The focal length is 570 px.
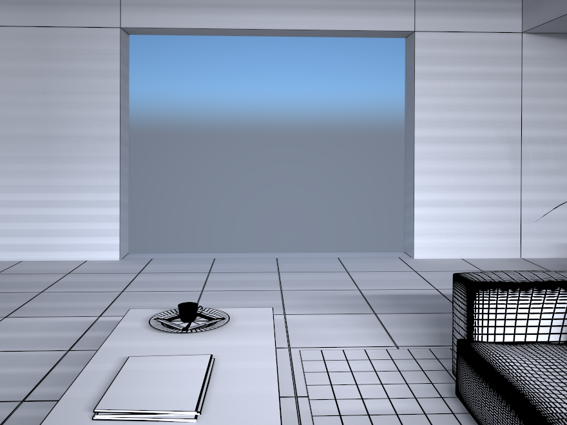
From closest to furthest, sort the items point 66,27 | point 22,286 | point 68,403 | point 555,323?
point 68,403 → point 555,323 → point 22,286 → point 66,27

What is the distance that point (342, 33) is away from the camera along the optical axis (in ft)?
18.0

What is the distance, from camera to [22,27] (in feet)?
17.1

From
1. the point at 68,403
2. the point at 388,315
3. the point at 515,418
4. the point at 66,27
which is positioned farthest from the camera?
the point at 66,27

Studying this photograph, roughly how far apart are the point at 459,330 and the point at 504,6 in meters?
3.98

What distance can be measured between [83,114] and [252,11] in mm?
1886

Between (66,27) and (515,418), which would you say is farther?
(66,27)

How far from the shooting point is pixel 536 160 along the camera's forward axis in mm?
5567

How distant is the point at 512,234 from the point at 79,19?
4.68 metres

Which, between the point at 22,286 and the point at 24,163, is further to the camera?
the point at 24,163

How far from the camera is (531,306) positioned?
2.49 meters

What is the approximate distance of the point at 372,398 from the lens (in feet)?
8.71

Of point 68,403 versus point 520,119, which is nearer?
point 68,403

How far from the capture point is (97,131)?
536 cm

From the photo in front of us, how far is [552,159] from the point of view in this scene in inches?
219

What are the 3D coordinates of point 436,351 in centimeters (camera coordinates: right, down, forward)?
(84, 75, 322)

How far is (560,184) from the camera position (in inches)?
221

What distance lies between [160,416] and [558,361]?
1546mm

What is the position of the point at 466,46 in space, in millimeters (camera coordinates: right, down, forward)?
(1794, -1615, 5394)

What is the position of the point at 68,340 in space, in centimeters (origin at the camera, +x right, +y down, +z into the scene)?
(-123, 73, 338)

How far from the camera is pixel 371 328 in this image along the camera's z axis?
11.8 ft

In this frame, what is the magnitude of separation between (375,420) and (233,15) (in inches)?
158

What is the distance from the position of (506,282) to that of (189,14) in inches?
156
